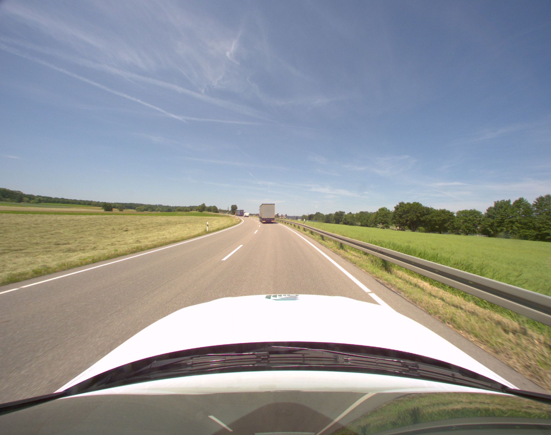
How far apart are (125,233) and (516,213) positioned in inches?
4474

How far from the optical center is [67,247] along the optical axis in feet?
50.5

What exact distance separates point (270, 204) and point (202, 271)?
34.9m

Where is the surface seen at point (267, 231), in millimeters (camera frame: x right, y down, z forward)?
(-1292, 1544, 21674)

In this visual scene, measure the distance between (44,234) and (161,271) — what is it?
86.5ft

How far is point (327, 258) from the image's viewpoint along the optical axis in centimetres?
727

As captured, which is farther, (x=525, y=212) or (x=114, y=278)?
(x=525, y=212)

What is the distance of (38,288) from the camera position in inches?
181

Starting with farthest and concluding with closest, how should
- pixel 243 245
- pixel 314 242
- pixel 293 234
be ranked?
pixel 293 234 > pixel 314 242 > pixel 243 245

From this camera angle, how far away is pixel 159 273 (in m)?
5.68

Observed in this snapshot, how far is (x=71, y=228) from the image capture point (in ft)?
93.6

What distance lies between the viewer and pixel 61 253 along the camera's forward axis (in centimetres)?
1405

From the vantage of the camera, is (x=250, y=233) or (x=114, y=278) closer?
(x=114, y=278)

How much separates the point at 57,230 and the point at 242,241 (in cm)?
2903

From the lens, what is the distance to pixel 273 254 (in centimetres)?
856

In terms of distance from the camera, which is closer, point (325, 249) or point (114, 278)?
point (114, 278)

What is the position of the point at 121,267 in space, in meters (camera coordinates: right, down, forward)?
(-4.98, 1.60, 6.50)

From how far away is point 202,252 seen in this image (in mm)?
9149

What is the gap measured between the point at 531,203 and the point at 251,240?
105m

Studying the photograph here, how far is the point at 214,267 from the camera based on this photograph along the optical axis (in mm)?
6251

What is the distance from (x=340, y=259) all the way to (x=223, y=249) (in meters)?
5.47

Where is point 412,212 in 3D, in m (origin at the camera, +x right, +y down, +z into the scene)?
(49.83, -1.32, 77.15)

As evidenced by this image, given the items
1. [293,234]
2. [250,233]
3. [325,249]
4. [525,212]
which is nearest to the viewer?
[325,249]
